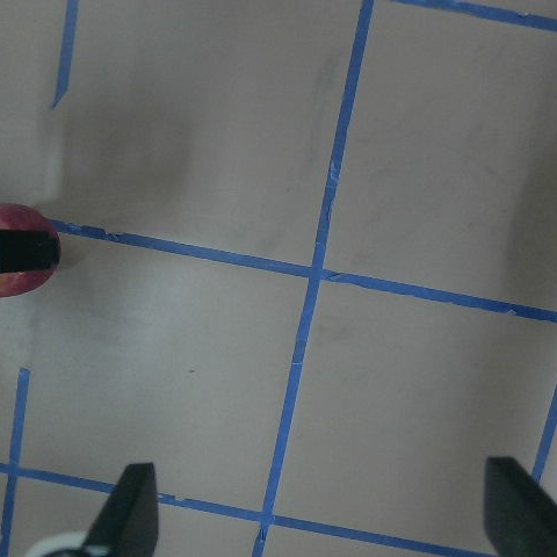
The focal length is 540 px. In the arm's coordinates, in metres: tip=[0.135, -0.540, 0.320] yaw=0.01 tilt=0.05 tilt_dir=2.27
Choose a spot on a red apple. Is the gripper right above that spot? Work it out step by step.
Red apple: pixel (0, 215)
Going straight down, the gripper lands at: (302, 315)
Gap right in the image ≈ -0.229 m
Gap up in the image ≈ 0.092 m
Image right, in the arm's axes = (cos(yaw), sin(yaw)) = (cos(0.01), sin(0.01)) = (1.000, 0.010)
Image up, in the arm's axes = (-sin(yaw), cos(yaw)) = (-0.010, 1.000)
Move = gap right * image right + gap up * image up = -0.229 * (1.000, 0.010) + 0.092 * (-0.010, 1.000) = (-0.230, 0.090) m
New position = tip + move = (0.135, -0.540) + (-0.230, 0.090) = (-0.095, -0.450) m
Length of the move = sqrt((-0.230)^2 + 0.090^2) = 0.247 m
Lined up (within 0.02 m)? 0.247 >= 0.02, so no
